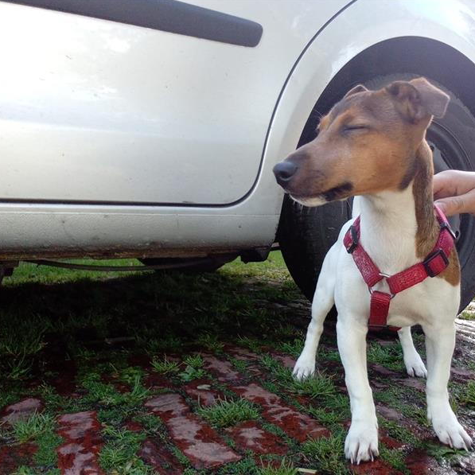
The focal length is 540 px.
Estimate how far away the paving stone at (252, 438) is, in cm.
54.5
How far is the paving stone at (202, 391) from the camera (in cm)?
66.1
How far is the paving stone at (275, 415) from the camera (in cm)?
60.3
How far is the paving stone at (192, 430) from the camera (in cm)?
55.1
